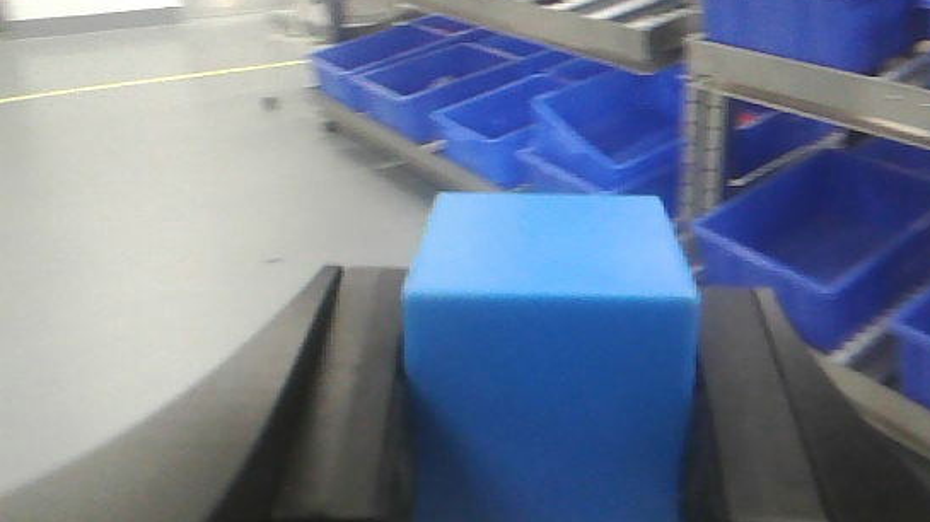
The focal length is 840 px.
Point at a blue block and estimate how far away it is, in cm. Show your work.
Pixel: (553, 304)
Opposite edges: (407, 365), (694, 368)
Apparent size = sqrt((694 - 407)**2 + (368 - 365)**2) = 287 px
Physical size ~ 3.2 cm
Depth = focal length * physical size / apparent size = 840 * 3.2 / 287 = 9.4 cm
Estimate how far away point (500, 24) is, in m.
2.13
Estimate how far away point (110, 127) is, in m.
3.84
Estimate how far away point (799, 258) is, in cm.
191.3
